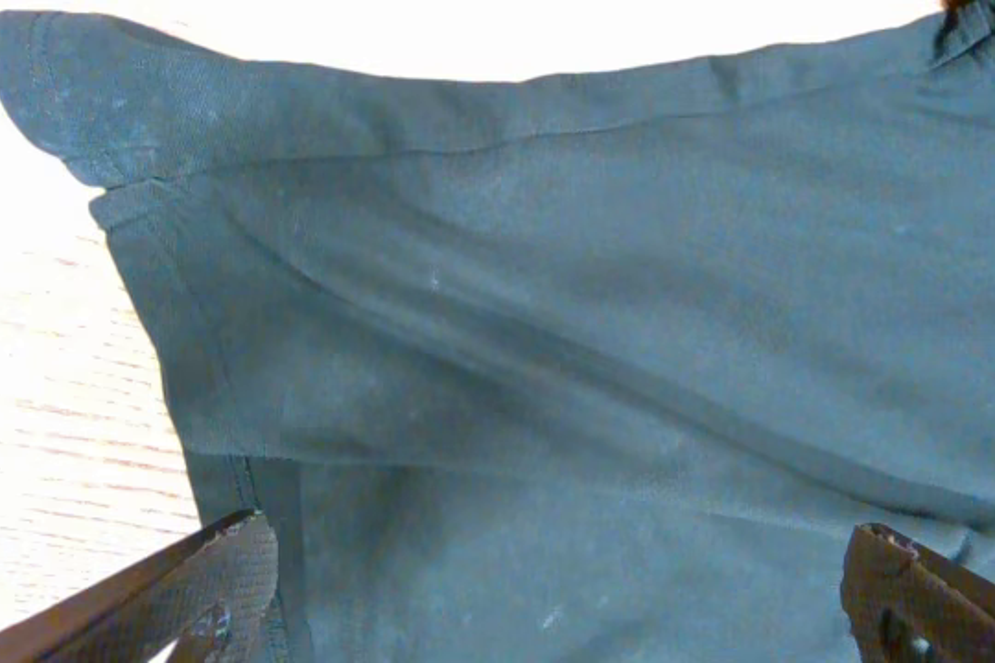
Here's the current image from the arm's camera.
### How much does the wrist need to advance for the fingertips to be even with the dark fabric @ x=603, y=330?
Around 148 mm

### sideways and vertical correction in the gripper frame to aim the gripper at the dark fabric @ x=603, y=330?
17 mm right, 34 mm down

